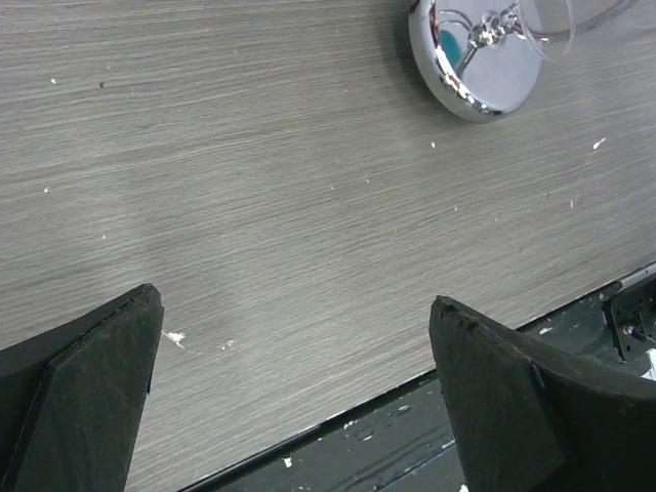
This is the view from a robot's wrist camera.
Query: Estimate the real-world distance between point (160, 174) and point (425, 60).
A. 0.557 meters B. 0.240 meters C. 0.365 meters D. 0.157 meters
Result: B.
Query: Which is nearer in depth, point (425, 60) or point (104, 381)?
A. point (425, 60) B. point (104, 381)
Result: B.
Query: How far is point (160, 174) from where the picture was taken?
A. 0.174 meters B. 0.307 meters C. 0.541 meters
Result: B.
Query: Quick one: depth of point (584, 431)?
A. 0.136 meters B. 0.069 meters
Result: B.
Query: Compute the norm of the vector from point (261, 172) to point (584, 431).
A. 0.298 meters B. 0.193 meters
Result: A.
Query: Is point (482, 118) farther from the camera than point (514, 448), or is it the other way around?
A. point (482, 118) B. point (514, 448)
Result: A.
